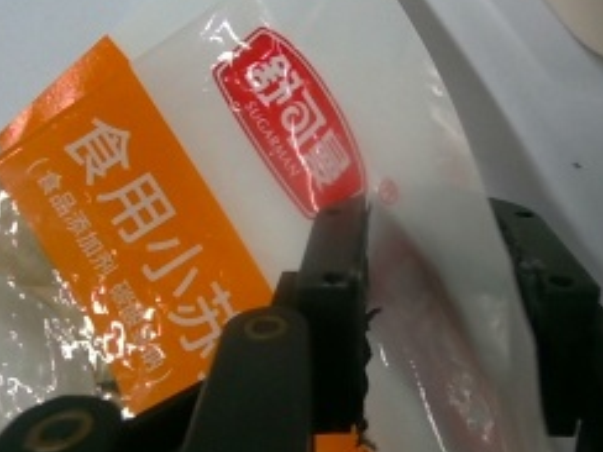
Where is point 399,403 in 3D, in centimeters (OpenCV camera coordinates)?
(1.7, 3.0, 9.0)

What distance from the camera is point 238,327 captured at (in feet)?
0.239

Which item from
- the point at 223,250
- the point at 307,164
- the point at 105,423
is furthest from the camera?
the point at 223,250

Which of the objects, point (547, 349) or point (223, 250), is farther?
point (223, 250)

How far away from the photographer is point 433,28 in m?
0.120

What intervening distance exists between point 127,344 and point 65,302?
0.019 m

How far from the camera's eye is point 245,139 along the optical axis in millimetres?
127

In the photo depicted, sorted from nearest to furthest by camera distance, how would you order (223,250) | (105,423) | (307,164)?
(105,423) → (307,164) → (223,250)

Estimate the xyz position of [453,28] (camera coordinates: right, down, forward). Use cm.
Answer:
(3.5, -4.5, 11.9)

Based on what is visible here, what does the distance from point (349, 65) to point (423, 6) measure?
0.034m

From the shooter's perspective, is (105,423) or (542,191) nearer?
(105,423)

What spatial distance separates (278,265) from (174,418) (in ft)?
0.136

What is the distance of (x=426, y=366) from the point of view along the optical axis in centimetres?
8.8

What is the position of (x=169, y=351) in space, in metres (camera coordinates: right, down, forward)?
(-0.028, 0.027, 0.122)

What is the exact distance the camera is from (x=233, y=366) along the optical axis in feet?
0.214

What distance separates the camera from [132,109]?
0.436ft

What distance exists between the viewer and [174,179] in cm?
13.1

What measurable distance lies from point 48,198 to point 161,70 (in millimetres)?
40

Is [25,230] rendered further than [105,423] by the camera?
Yes

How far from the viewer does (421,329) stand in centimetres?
8.9

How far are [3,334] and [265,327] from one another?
70mm

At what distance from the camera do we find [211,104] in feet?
0.426

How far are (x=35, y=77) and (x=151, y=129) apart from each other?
1.83 inches
